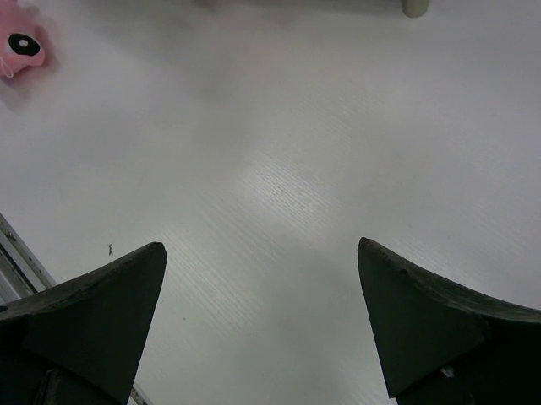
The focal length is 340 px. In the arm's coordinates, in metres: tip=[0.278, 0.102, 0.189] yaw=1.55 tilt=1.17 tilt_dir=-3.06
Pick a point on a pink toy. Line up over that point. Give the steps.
Pink toy: at (21, 51)
Spot straight below the gripper: (308, 275)
Offset right in the image ~ -0.336 m
Offset up in the image ~ 0.275 m
Image right, in the arm's axes = (cos(yaw), sin(yaw)) = (cos(1.55), sin(1.55)) = (0.021, 1.000)
Image up, in the arm's axes = (-sin(yaw), cos(yaw)) = (-1.000, 0.021)
Move = offset right * image right + offset up * image up = -0.336 * (0.021, 1.000) + 0.275 * (-1.000, 0.021) = (-0.282, -0.330) m
Target = tip + move = (0.278, 0.102) + (-0.282, -0.330) = (-0.004, -0.228) m
Distance to move = sqrt((-0.282)**2 + (-0.330)**2) = 0.434 m
Lined up before the move (within 0.02 m)? 0.434 >= 0.02, so no
